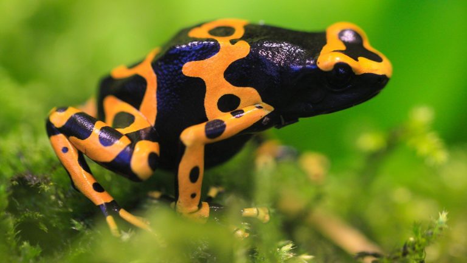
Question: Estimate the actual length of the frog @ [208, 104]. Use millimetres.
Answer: 38mm

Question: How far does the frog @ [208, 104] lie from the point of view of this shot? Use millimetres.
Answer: 70mm

